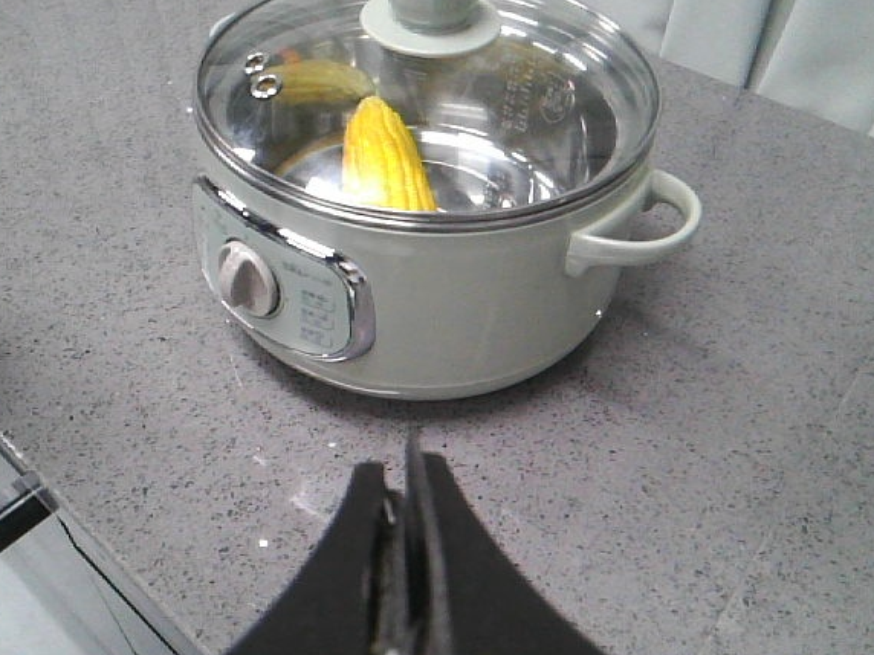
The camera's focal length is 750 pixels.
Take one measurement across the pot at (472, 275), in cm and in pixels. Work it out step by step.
Real size ≈ 23.6 cm
Opposite edges: (198, 242), (655, 119)
Apparent size = √((655 − 198)² + (242 − 119)²) = 473 px
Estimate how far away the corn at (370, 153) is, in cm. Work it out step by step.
Real size ≈ 4.3 cm
Opposite edges: (344, 153), (417, 153)
Apparent size = 417 − 344 = 73 px
Depth = focal length × real size / apparent size = 750 × 4.3 / 73 = 44.2 cm
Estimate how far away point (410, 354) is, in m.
0.363
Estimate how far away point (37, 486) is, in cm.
38.9
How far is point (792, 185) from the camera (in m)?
0.577
